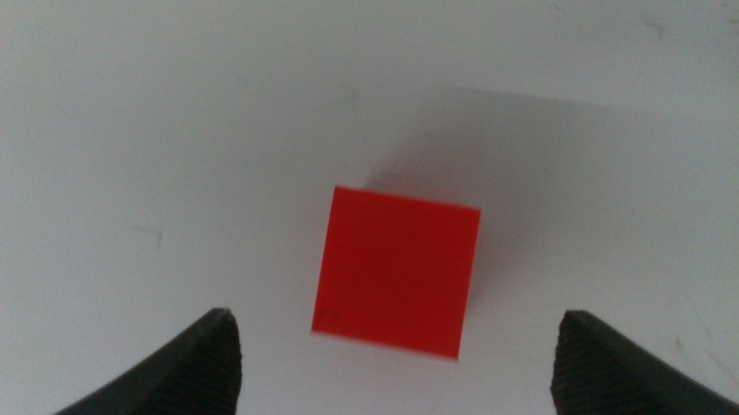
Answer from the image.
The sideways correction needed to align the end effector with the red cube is 0.003 meters to the right.
